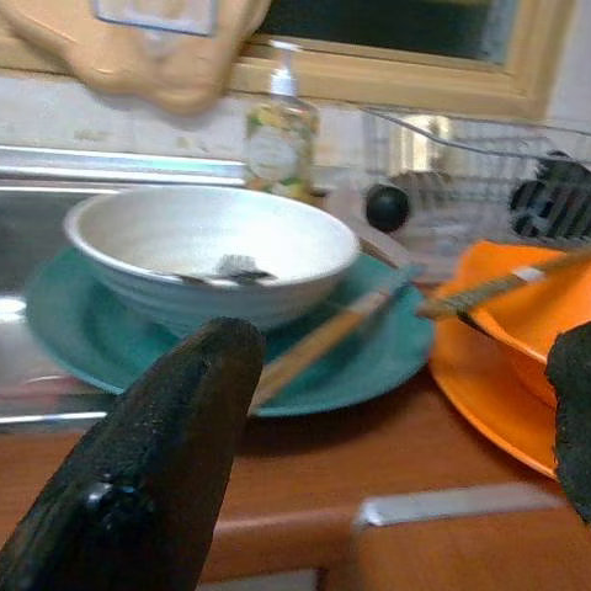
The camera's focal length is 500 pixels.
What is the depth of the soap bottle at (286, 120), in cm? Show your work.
Real size ~ 7.8 cm
Edges: (248, 117), (318, 124)
Size in the image = sqrt((318 - 248)**2 + (124 - 117)**2) = 70 px
Depth = focal length * real size / size in the image = 500 * 7.8 / 70 = 55.7 cm
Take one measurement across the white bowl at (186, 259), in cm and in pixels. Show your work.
Real size ~ 13.9 cm
Edges: (93, 264), (359, 251)
Size in the image = sqrt((359 - 93)**2 + (264 - 251)**2) = 266 px
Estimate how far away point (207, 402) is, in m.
0.073
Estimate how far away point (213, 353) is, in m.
0.081
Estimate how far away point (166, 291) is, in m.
0.235
